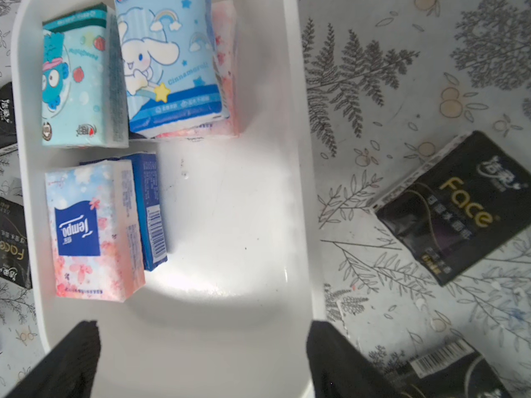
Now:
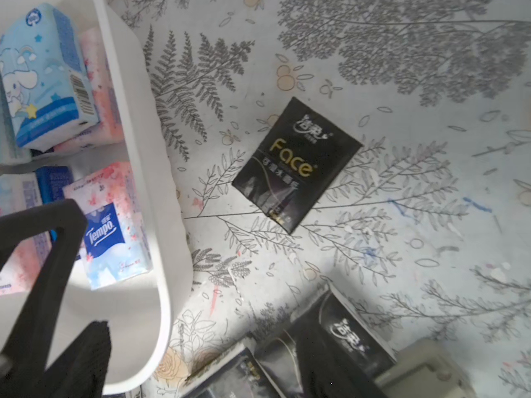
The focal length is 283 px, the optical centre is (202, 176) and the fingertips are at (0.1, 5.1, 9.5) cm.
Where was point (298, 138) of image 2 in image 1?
[481, 182]
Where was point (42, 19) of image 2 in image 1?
out of view
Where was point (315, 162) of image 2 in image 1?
[497, 213]
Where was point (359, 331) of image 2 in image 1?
out of view
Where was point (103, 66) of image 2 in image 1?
[234, 50]
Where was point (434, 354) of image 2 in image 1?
out of view
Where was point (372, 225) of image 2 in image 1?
[526, 287]
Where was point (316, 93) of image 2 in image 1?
[487, 128]
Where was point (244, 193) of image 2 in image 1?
[393, 229]
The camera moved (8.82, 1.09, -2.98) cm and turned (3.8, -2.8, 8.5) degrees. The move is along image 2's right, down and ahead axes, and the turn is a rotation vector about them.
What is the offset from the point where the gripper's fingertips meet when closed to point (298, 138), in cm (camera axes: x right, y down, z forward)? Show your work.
Same point in image 1: (481, 182)
Lens distortion: small
With the camera's turn undone = (481, 182) rotated by (-3.8, 2.8, -8.5) degrees = (508, 157)
Disparity in x = 508 - 298 = 210 px
Pixels from centre = 508 - 202 = 306 px
Depth = (focal length * move right - pixels from centre * move ahead) / disparity = (283 * 8.82 - 306 * (-2.98)) / 210 = (2496.06 - (-911.88)) / 210 = 3407.94 / 210 = 16.2 cm
Right of the camera ~ 5.5 cm
Down from the camera ~ -2.0 cm
Offset = (right, down, depth) - fingertips = (5.5, -2.0, 16.2) - (0.1, 5.1, 9.5) = (5.4, -7.1, 6.7) cm
Would the fingertips close on that exact spot? no
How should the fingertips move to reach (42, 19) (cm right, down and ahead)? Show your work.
Same point in image 1: out of view, so can't triangulate
Estimated depth ~ 17.3 cm
Right of the camera ~ -9.8 cm
Down from the camera ~ -9.0 cm
Offset = (right, down, depth) - fingertips = (-9.8, -9.0, 17.3) - (0.1, 5.1, 9.5) = (-9.9, -14.1, 7.8) cm
Would the fingertips close on that exact spot? no
